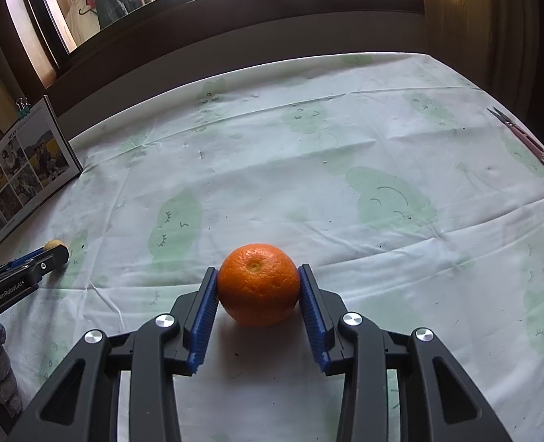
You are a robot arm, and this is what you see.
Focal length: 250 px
The camera is separated from the spot at (x=133, y=336) by 7.1 cm.
Of the spot at (x=144, y=174) and the round bright orange fruit at (x=258, y=285), the one nearer the lens is the round bright orange fruit at (x=258, y=285).
The depth of the spot at (x=260, y=84) is 29.6 cm.
The spot at (x=238, y=75) appears at a camera distance of 29.9 cm.
From where the picture was taken, the spot at (x=328, y=317) is about 8.1 cm away.
